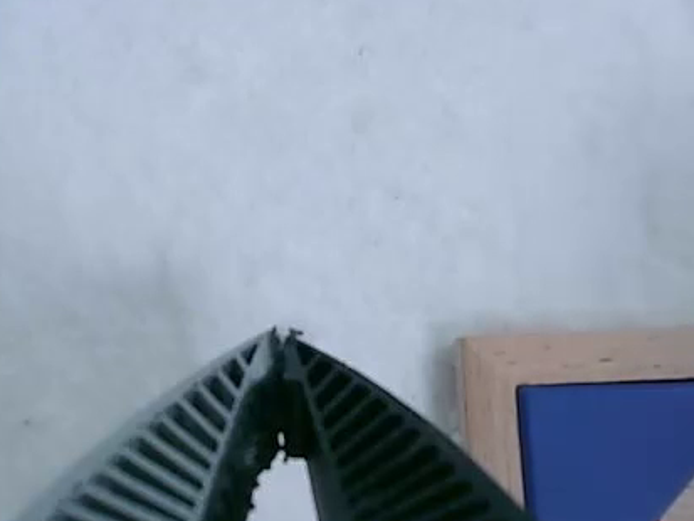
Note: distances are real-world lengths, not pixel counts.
spatial distance the spot at pixel (383, 491) to the spot at pixel (657, 481):
3.0 inches
depth excess of the spot at pixel (293, 224) over the spot at pixel (383, 491):
2.5 inches
distance from the spot at pixel (293, 224) to the spot at pixel (582, 318):
2.5 inches
camera-to-spot at pixel (657, 481) distance:
5.8 inches
estimated 3D distance, the spot at pixel (49, 399) to the spot at pixel (204, 153):
2.3 inches
the spot at pixel (204, 153) z distance from camera:
6.3 inches
the spot at pixel (619, 415) depth:
5.8 inches
estimated depth of the spot at pixel (49, 399):
5.9 inches
